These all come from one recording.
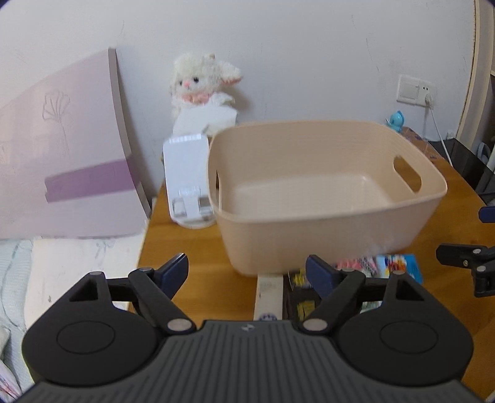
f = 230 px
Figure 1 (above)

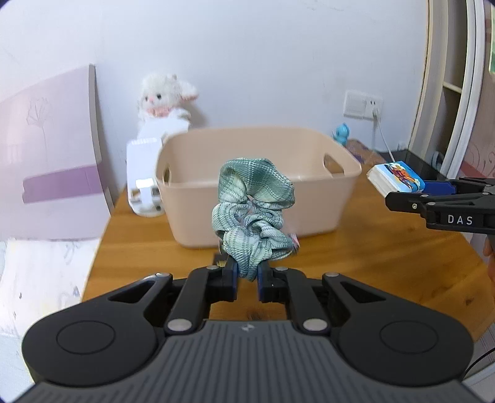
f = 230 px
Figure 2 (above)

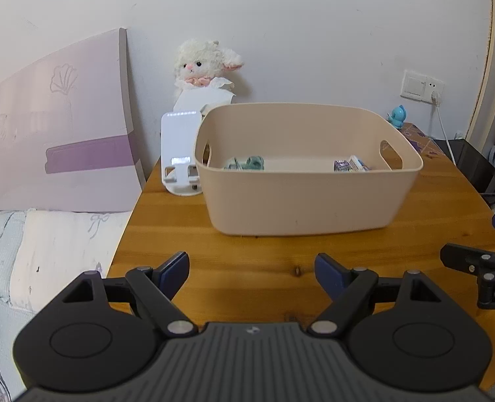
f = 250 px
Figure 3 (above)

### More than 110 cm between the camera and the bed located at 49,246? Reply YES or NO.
NO.

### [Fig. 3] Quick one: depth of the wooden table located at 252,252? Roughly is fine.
About 32 cm.

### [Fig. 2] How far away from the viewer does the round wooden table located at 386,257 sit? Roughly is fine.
About 33 cm.

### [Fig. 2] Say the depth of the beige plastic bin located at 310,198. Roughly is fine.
About 30 cm.

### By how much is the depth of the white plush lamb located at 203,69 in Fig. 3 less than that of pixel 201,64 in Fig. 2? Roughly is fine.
8 cm.

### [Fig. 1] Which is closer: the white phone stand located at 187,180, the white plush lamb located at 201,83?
The white phone stand.

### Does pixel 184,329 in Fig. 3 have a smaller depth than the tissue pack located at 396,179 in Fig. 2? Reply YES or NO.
YES.

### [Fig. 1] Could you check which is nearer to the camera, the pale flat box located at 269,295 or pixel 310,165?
The pale flat box located at 269,295.

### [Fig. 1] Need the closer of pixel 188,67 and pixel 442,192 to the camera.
Pixel 442,192.

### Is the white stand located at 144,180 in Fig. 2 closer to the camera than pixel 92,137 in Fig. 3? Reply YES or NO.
YES.

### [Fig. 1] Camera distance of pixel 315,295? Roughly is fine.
About 23 cm.

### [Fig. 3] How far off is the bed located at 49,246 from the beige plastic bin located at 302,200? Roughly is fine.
About 83 cm.

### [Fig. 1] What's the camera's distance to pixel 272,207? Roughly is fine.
About 37 cm.

